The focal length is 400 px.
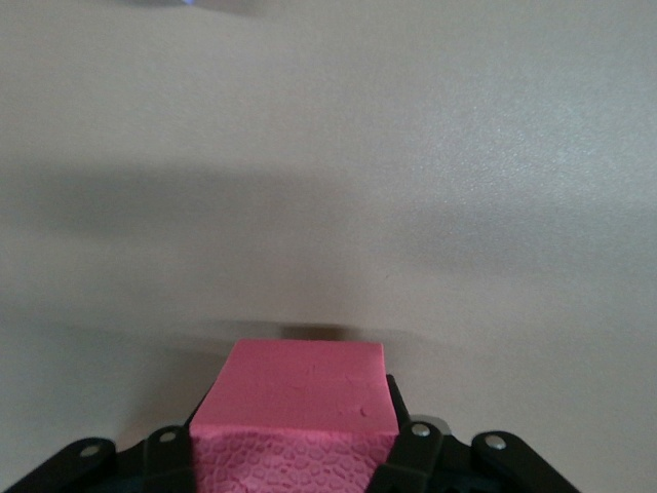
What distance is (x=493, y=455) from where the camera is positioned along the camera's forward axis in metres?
0.100

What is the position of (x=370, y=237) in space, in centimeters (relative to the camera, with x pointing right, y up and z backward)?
(1.8, 0.5, -18.1)

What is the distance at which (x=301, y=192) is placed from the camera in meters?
0.179

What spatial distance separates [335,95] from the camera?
17.1 centimetres

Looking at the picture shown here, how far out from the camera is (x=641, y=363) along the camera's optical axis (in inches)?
7.32

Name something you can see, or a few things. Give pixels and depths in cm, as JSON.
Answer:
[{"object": "red block", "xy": [293, 416], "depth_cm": 11.5}]

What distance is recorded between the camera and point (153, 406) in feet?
0.652

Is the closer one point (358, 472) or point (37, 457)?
point (358, 472)

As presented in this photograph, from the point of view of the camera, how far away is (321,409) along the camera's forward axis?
119 millimetres

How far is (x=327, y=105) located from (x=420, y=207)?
0.199 feet

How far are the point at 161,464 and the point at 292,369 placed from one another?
0.052 m

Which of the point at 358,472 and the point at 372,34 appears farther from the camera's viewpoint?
the point at 372,34

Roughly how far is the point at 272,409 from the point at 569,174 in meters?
0.155

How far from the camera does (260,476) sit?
112 millimetres

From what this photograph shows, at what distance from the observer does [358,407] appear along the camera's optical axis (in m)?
0.121

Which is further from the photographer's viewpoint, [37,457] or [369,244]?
[37,457]

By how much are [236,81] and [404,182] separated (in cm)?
8.6

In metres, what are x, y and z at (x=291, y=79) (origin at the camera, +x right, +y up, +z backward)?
(-0.017, 0.073, -0.171)
